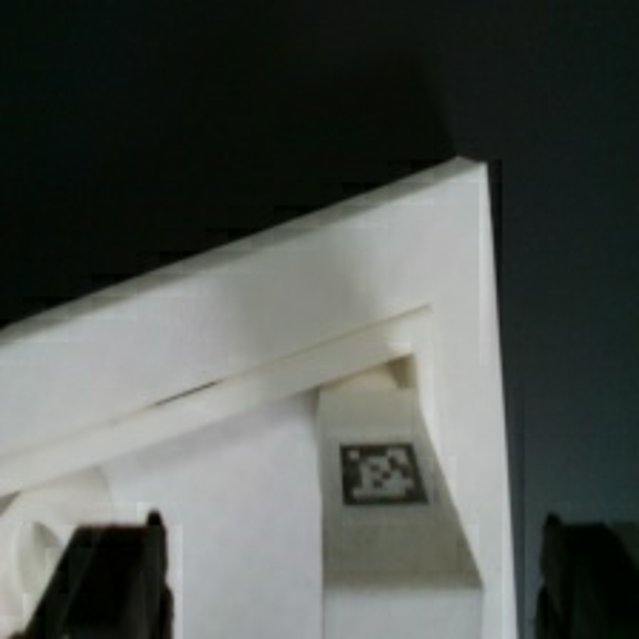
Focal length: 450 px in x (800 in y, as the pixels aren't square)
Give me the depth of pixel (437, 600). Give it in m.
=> 0.088 m from the camera.
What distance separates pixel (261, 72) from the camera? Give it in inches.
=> Depth: 6.2 in.
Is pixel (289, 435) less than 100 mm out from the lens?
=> no
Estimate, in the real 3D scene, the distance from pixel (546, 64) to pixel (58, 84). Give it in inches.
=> Just about 6.7 in.
